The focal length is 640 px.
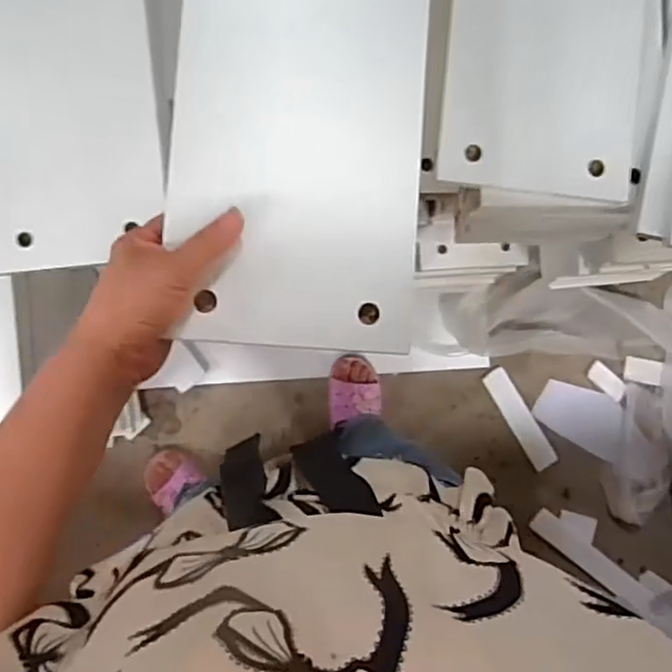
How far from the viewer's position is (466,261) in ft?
3.185

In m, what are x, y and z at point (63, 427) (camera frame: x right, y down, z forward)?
(-0.146, 0.049, 0.348)

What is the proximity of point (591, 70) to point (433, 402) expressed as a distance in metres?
0.852

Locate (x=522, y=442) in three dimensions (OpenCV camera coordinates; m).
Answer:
(0.387, 0.220, 1.332)

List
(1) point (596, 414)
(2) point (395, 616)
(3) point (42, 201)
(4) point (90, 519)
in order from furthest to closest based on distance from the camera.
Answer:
1. (1) point (596, 414)
2. (4) point (90, 519)
3. (3) point (42, 201)
4. (2) point (395, 616)

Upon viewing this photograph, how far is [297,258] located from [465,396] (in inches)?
37.49

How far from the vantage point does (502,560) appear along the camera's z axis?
0.855 feet

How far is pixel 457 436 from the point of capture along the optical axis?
4.313ft

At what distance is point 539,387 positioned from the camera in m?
1.350

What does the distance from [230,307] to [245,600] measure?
0.226 metres

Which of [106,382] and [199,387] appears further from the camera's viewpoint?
[199,387]

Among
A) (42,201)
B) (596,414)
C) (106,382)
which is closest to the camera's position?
(106,382)

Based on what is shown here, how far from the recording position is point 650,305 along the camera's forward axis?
1381mm

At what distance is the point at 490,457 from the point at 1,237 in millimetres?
1000

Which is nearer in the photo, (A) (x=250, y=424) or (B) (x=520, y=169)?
(B) (x=520, y=169)

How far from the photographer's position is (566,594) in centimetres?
25.5

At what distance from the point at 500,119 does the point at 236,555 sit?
1.408ft

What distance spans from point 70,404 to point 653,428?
129.9 centimetres

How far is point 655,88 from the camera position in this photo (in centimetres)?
54.7

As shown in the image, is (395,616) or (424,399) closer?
(395,616)

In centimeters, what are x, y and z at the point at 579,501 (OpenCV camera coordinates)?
(51.0, 34.7, 134.9)

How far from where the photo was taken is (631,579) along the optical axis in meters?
1.334

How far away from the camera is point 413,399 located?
131.7 cm
